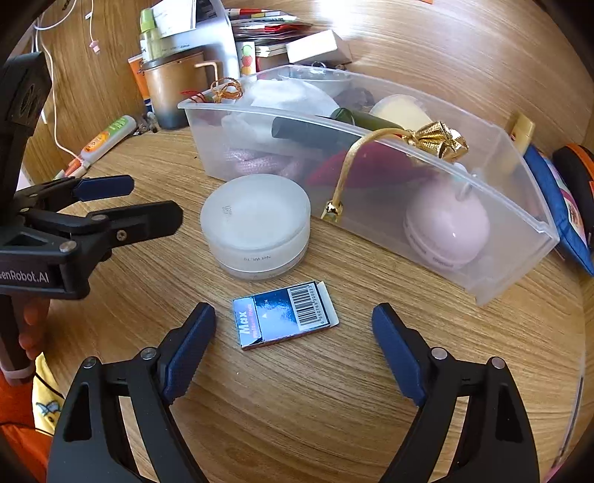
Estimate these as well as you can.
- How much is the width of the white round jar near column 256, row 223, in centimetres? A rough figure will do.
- Somewhere near 6cm.
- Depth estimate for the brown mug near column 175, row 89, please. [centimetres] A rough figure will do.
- I'd say 22cm.
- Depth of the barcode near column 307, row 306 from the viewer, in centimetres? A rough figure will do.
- It's about 12cm away.
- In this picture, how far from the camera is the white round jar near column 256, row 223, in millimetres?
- That's 121mm.
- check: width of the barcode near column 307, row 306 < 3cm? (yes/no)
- Yes
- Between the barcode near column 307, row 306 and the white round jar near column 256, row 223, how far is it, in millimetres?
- They're about 51mm apart.
